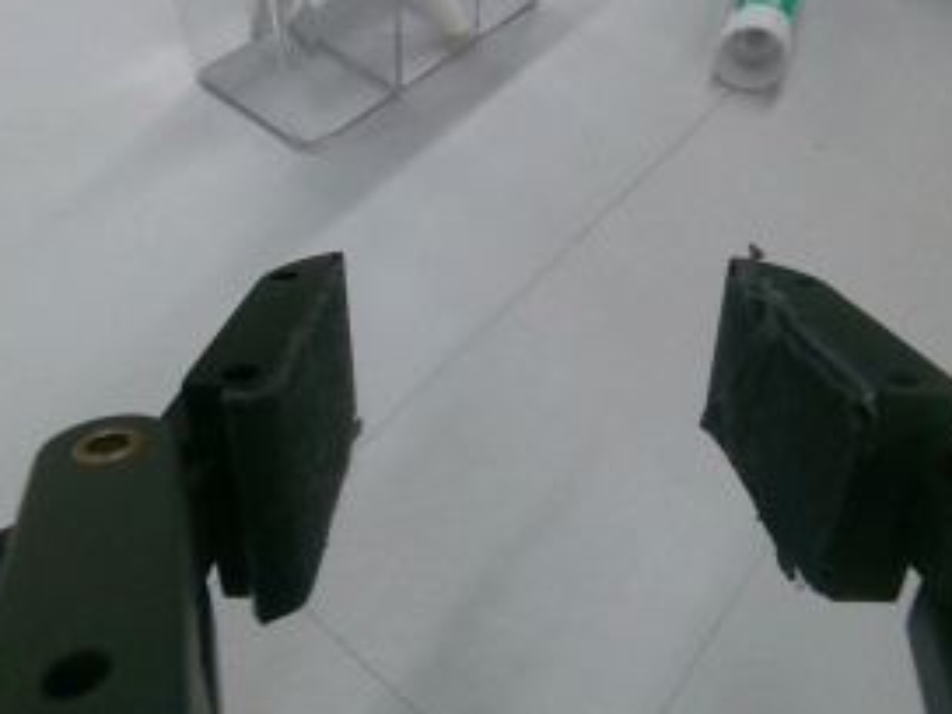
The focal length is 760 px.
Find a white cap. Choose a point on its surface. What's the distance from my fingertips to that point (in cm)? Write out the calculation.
Where the fingertips would meet: at (516, 355), depth ≈ 10.8 cm
White cap: at (757, 29), depth ≈ 25.8 cm
Ahead = object depth − fingertip depth = 25.8 − 10.8 = 15.0 cm
Right of the fingertips ≈ 8.9 cm
Down from the fingertips ≈ -11.8 cm
Distance = √(ahead² + right² + down²) = √(15.0² + 8.9² + (-11.8)²) = 21.1 cm
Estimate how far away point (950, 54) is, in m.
0.300
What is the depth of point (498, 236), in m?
0.230
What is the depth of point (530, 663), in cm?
16.4
